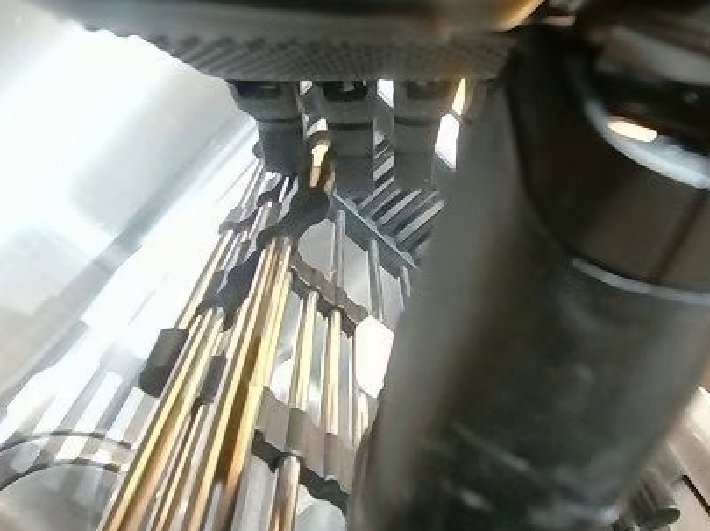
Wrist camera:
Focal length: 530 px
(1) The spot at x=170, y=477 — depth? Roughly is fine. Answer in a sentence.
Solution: I'd estimate 110 mm.
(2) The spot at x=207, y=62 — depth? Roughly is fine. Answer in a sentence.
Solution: I'd estimate 73 mm.
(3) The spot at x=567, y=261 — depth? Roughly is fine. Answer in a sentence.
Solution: I'd estimate 48 mm.
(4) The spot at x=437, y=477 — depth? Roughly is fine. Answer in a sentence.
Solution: I'd estimate 67 mm.
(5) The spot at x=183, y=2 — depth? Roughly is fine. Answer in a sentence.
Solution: I'd estimate 56 mm.
